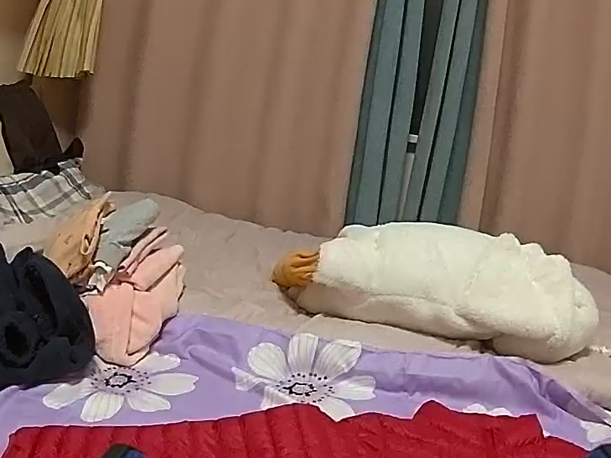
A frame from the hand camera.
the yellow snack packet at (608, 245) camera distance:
No yellow snack packet in view
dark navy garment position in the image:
(11, 316)
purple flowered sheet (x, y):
(204, 366)
